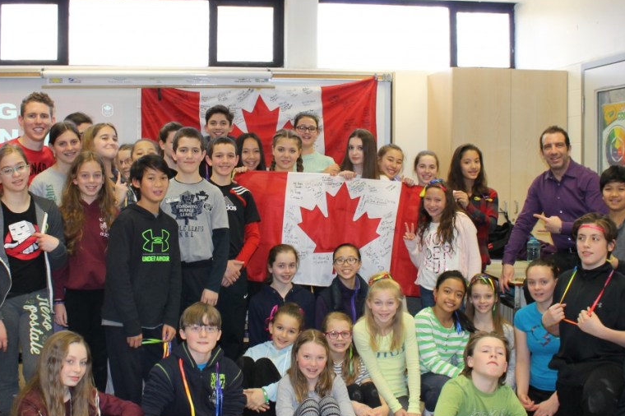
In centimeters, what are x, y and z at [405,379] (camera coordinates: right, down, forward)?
(51, 95, 369)

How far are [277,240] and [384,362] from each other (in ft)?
3.54

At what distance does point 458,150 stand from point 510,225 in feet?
4.19

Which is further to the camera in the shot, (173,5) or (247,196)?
(173,5)

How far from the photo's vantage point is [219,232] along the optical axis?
3507 mm

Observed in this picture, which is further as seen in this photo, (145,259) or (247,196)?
(247,196)

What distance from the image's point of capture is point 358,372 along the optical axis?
3.60m

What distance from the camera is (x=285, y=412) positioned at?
321 centimetres

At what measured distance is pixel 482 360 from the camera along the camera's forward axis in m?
2.96

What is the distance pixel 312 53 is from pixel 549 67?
230 centimetres

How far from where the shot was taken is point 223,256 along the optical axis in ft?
11.4

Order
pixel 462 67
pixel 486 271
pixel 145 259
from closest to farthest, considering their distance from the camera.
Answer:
pixel 145 259
pixel 486 271
pixel 462 67

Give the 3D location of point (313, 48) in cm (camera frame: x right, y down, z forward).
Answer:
(1, -155, 632)

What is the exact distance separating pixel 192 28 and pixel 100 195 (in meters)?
3.37

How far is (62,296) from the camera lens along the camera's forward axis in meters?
3.30

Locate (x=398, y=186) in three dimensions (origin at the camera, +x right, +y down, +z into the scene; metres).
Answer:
(0.57, -0.15, 4.37)

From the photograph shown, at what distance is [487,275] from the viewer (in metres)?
3.86

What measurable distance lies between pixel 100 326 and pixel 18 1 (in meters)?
4.17

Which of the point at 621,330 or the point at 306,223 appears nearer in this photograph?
the point at 621,330

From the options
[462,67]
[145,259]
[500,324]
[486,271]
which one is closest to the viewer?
[145,259]

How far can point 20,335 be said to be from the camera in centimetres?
308

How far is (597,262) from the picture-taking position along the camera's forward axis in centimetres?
352

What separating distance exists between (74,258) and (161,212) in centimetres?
51
